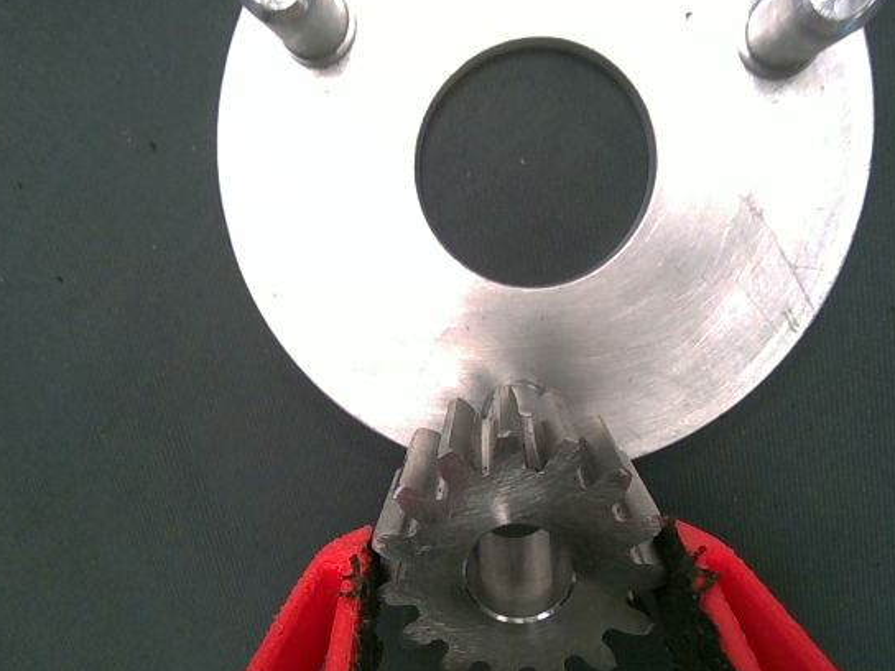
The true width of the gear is 3.8 cm.
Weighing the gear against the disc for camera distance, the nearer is the gear.
